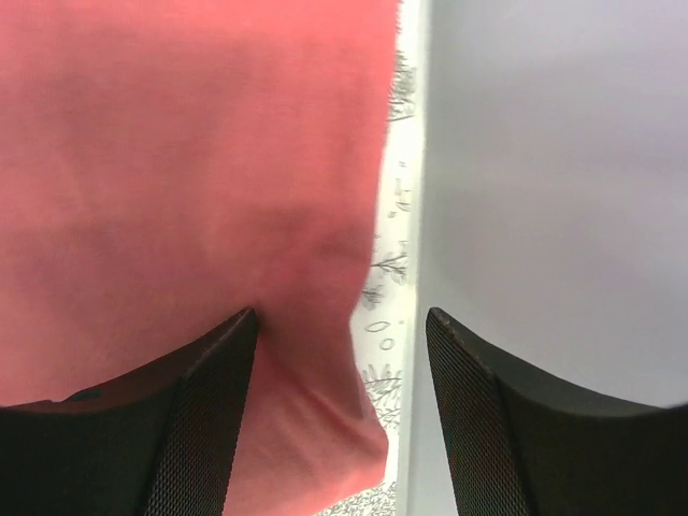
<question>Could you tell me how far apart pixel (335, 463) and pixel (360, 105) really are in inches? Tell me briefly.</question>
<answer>approx 5.4 inches</answer>
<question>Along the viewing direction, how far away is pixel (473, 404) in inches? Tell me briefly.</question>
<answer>Looks like 3.8 inches.</answer>
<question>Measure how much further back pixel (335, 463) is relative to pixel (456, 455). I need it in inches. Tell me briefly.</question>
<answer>I'd say 2.2 inches.</answer>
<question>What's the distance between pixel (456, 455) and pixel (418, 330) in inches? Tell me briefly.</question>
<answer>Just about 3.8 inches.</answer>
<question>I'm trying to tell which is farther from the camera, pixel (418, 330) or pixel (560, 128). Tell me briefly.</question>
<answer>Pixel (418, 330).</answer>
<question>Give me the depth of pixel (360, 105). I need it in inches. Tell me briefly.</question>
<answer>It's about 6.0 inches away.</answer>
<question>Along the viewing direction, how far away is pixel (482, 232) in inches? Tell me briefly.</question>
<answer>Estimated at 7.1 inches.</answer>
